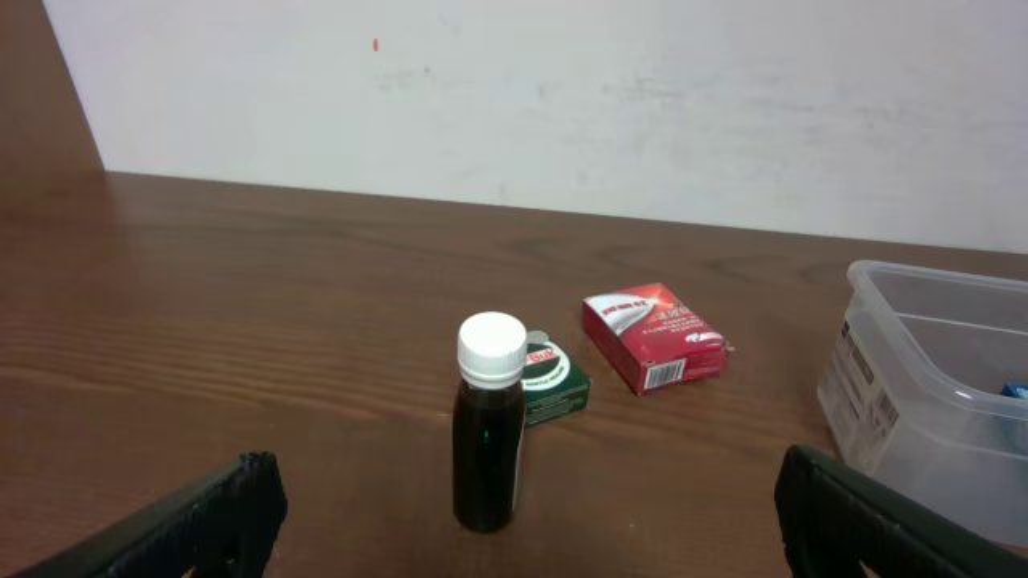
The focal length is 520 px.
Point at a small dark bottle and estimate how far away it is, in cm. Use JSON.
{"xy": [490, 339], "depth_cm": 21.4}
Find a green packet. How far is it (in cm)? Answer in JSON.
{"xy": [554, 382], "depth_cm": 32.3}
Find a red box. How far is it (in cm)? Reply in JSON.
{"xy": [665, 350], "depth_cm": 34.9}
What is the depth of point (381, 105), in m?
0.564
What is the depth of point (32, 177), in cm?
56.3
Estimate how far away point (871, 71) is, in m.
0.505
